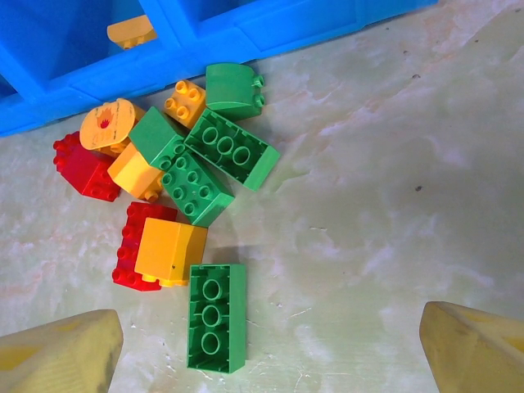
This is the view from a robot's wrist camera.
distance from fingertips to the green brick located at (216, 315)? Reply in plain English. Distance from the claw tips to the green brick located at (216, 315) is estimated at 123 mm.
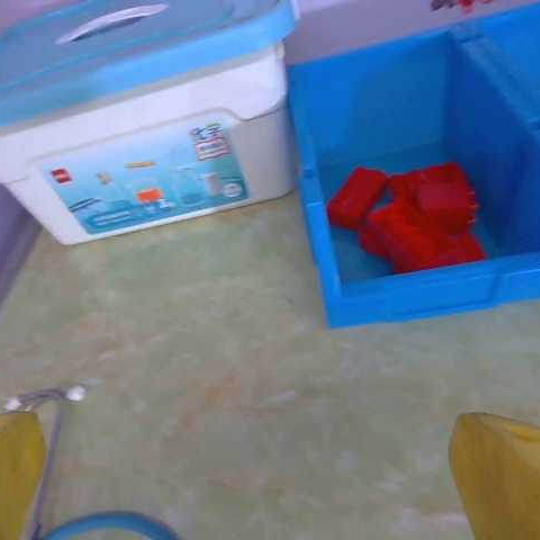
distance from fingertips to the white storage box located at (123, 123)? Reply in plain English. Distance from the claw tips to the white storage box located at (123, 123) is estimated at 335 mm.
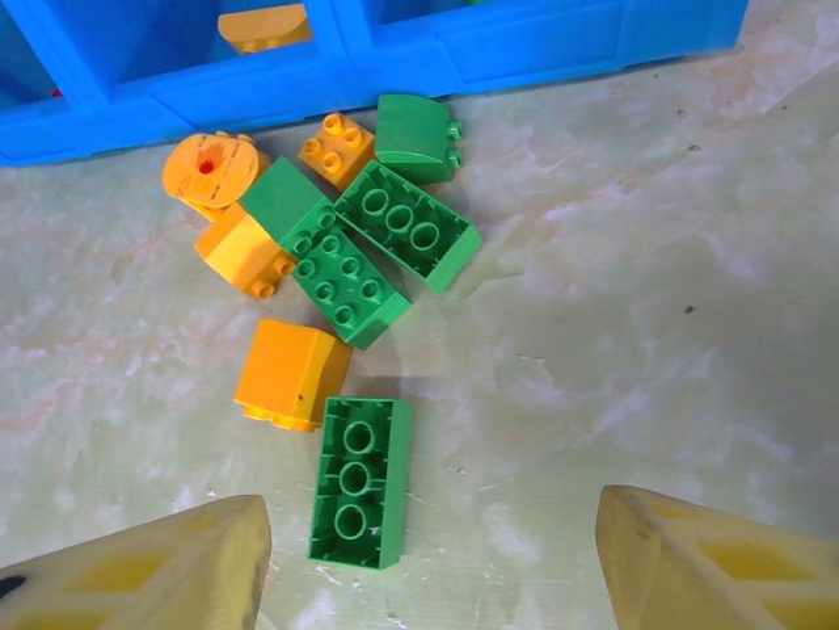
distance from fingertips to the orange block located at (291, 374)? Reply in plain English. Distance from the claw tips to the orange block located at (291, 374) is estimated at 132 mm.
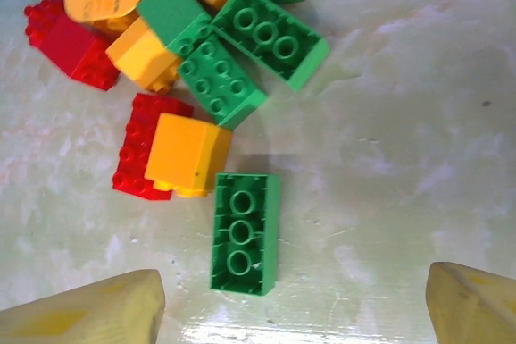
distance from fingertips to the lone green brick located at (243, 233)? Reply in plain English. Distance from the claw tips to the lone green brick located at (243, 233) is estimated at 103 mm.
